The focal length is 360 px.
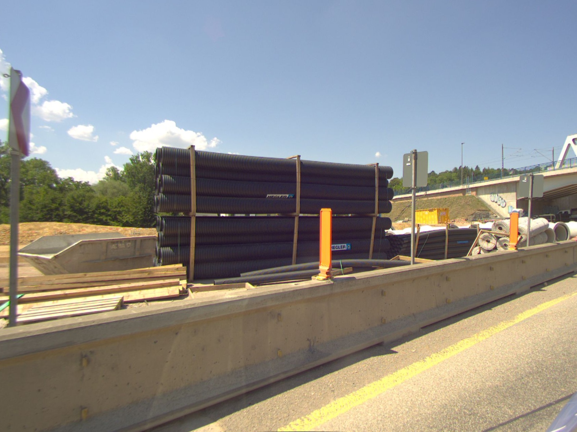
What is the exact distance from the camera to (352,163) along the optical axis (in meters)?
9.24

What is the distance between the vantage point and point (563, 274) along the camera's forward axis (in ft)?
27.1

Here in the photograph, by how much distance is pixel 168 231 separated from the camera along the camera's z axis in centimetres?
731

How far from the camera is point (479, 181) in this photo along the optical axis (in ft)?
210

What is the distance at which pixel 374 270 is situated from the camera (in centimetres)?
844

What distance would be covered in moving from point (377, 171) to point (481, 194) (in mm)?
63064

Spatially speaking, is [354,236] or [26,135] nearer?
[26,135]

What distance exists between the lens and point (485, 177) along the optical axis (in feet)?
206

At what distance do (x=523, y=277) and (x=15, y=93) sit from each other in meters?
7.99

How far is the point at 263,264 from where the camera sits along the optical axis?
27.2 feet

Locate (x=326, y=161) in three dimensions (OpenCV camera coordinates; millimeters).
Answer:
(966, -1331, 8960)

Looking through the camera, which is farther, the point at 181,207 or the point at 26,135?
the point at 181,207

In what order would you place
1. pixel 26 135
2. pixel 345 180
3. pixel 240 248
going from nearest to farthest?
1. pixel 26 135
2. pixel 240 248
3. pixel 345 180

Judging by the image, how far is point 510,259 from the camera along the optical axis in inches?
251

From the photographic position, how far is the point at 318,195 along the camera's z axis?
28.9ft

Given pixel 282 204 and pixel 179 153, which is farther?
pixel 282 204

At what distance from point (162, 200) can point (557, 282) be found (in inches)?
328

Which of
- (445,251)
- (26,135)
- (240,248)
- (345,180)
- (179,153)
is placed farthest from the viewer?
(445,251)

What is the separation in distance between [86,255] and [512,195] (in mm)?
64465

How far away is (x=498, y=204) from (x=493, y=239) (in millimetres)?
59208

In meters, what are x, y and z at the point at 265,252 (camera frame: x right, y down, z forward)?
(-0.52, 0.80, 8.25)

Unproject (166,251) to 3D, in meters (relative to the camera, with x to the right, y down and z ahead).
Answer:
(-2.47, 0.70, 7.34)

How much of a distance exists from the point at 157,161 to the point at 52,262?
398cm
